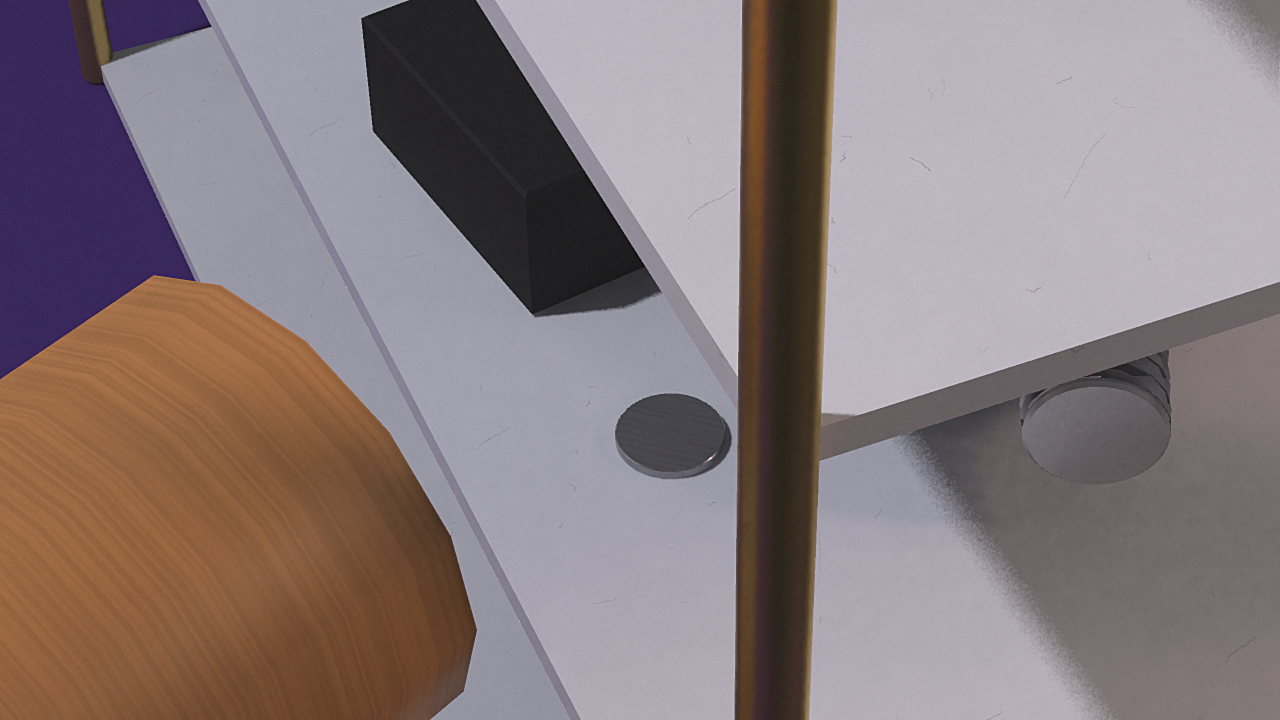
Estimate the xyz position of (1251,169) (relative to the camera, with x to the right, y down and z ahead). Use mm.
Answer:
(79, -24, 367)

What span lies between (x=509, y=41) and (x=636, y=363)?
0.488 feet

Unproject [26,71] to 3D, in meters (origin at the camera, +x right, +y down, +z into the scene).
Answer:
(-0.179, -0.084, 0.831)

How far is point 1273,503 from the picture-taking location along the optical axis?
507 mm

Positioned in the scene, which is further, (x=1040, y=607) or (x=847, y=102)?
(x=1040, y=607)

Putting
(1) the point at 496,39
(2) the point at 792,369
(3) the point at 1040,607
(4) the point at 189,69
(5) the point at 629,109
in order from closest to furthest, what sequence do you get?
(2) the point at 792,369, (5) the point at 629,109, (3) the point at 1040,607, (1) the point at 496,39, (4) the point at 189,69

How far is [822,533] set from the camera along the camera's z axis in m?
0.50

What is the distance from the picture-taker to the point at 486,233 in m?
0.55

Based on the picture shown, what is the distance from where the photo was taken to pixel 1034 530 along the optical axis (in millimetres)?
504

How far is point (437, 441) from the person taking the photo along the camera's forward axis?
1.712 ft

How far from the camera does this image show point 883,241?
0.36 meters

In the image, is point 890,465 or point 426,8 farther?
point 426,8

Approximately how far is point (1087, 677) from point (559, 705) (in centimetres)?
19.5

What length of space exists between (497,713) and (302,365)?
0.32 meters

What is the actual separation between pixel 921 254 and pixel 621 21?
62 millimetres

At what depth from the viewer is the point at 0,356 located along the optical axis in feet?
2.44

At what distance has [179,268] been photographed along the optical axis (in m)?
0.77
